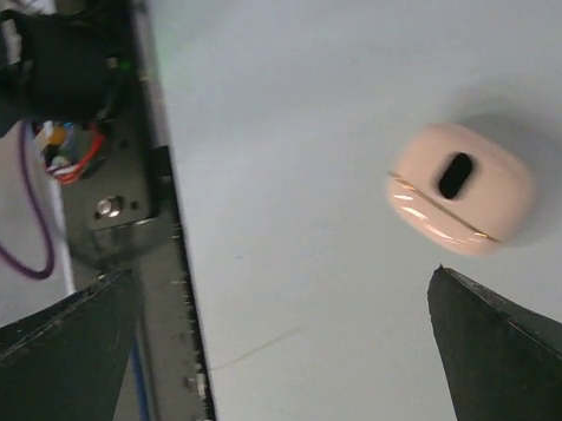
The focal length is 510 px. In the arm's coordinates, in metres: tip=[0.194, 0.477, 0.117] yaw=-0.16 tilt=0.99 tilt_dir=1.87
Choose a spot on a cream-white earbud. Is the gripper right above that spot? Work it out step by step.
Cream-white earbud: pixel (459, 181)
Spot straight below the gripper: (408, 250)
Offset right in the image ≈ 0.031 m
Offset up in the image ≈ 0.030 m
Image right, in the arm's axes = (cos(yaw), sin(yaw)) = (cos(-0.16), sin(-0.16)) = (0.987, -0.159)
Image up, in the arm's axes = (-sin(yaw), cos(yaw)) = (0.159, 0.987)
Move = offset right × image right + offset up × image up = 0.031 × (0.987, -0.159) + 0.030 × (0.159, 0.987) = (0.035, 0.025) m
Goal = tip + move = (0.194, 0.477) + (0.035, 0.025) = (0.229, 0.502) m
Distance to move = √(0.035² + 0.025²) = 0.043 m
Lined up (within 0.02 m)? 0.043 ≥ 0.02, so no
